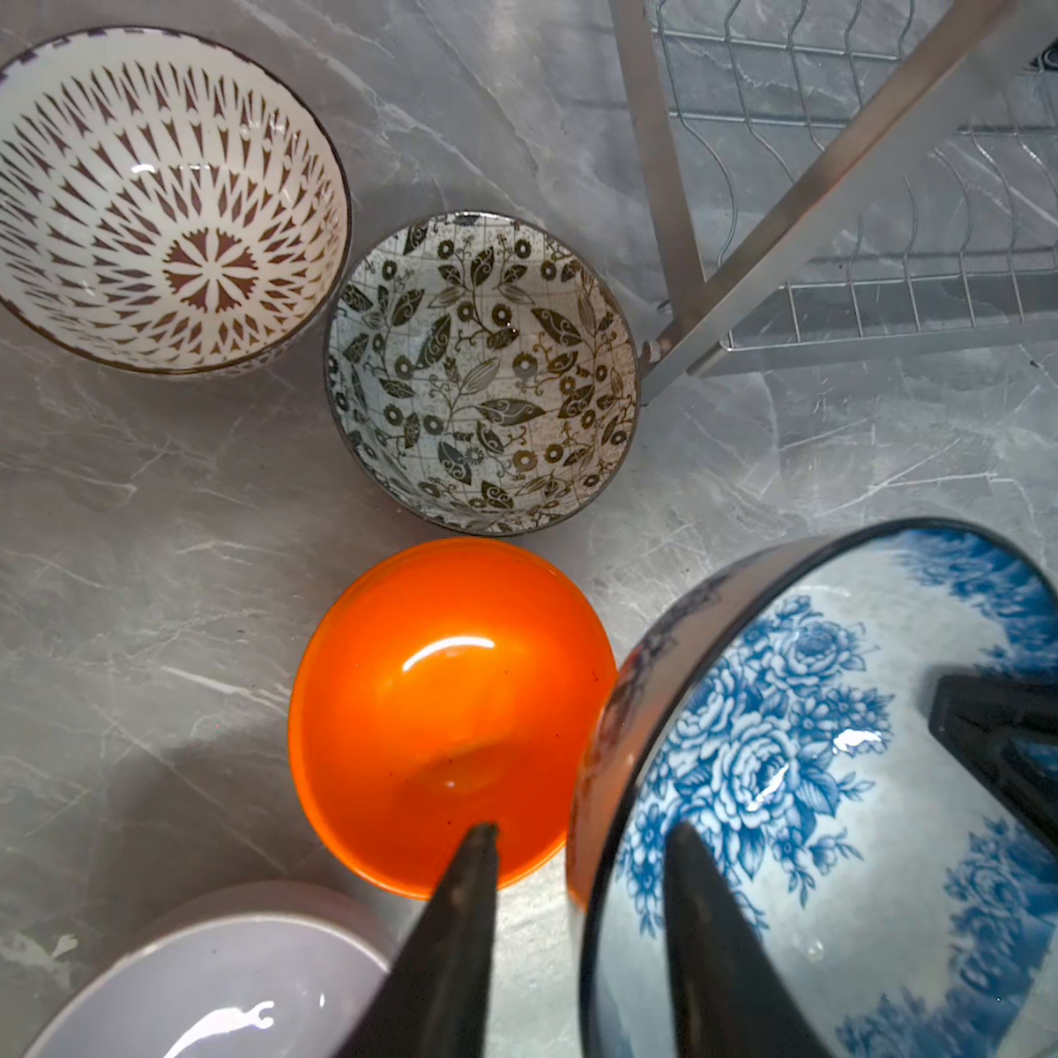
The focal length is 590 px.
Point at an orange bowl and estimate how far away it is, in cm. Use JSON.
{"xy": [442, 706], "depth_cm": 23.8}
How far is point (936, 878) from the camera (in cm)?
14.2
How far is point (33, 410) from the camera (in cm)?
22.4
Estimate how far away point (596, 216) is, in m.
0.306
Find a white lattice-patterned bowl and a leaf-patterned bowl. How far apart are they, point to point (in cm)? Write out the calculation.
White lattice-patterned bowl: pixel (149, 201), depth ≈ 22.8 cm
Leaf-patterned bowl: pixel (480, 376), depth ≈ 26.6 cm
Offset in the image plane ≈ 13.2 cm
Depth offset = 26.6 − 22.8 = 3.8 cm
Straight-line distance = √(offset in the image plane² + depth offset²) = √(13.2² + 3.8²) = 13.7 cm
